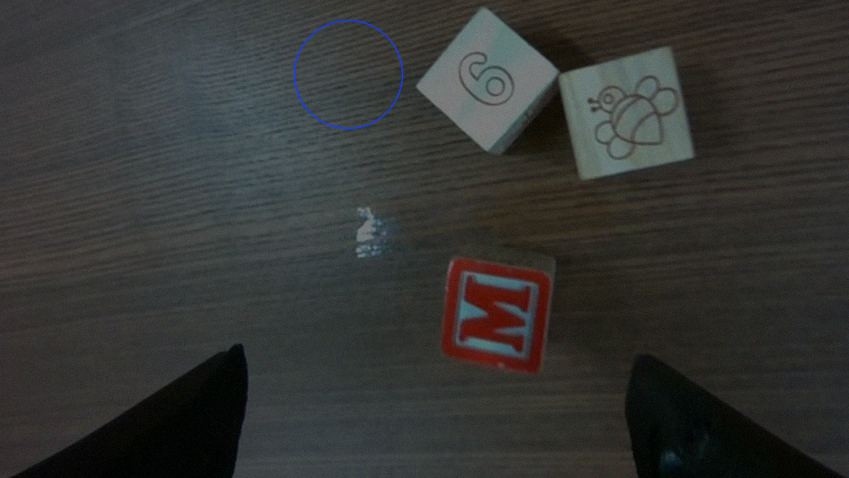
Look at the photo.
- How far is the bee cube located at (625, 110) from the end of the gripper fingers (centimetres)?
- Roughly 8.7cm.
